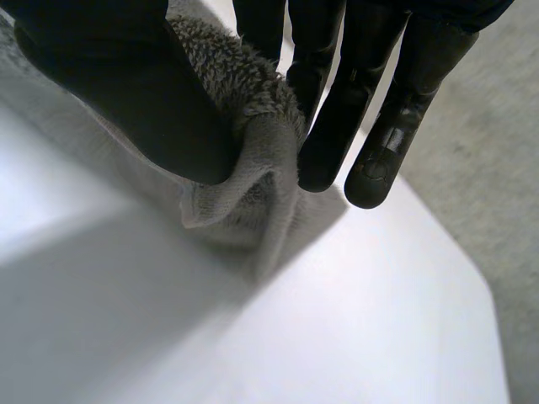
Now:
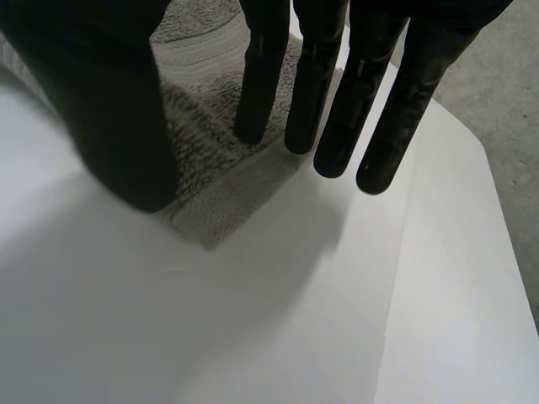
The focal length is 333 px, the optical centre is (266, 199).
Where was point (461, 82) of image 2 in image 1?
[479, 230]
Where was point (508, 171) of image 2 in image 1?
[510, 316]
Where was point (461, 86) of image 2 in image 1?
[479, 233]
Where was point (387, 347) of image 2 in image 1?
out of view
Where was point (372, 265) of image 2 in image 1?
out of view
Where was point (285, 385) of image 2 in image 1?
out of view
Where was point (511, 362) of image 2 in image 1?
out of view
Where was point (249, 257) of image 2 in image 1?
out of view
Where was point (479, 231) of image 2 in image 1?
out of view
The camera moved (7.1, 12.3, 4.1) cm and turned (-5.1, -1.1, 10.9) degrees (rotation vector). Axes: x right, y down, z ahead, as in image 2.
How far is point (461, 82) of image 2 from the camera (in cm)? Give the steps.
In image 1: (479, 230)
Lens distortion: small
With the camera's turn undone = (479, 230) rotated by (5.1, 1.1, -10.9) degrees = (488, 159)
Parallax in y = 159 - 82 = 77 px
Pixels from centre = 159 - 199 = -40 px
Depth = (focal length * move down - pixels from centre * move ahead) / parallax = (333 * 12.3 - (-40) * 4.1) / 77 = (4095.9 - (-164)) / 77 = 4259.9 / 77 = 55.3 cm
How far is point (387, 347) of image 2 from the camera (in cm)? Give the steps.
In image 1: out of view, so can't triangulate
Depth ≈ 15.4 cm
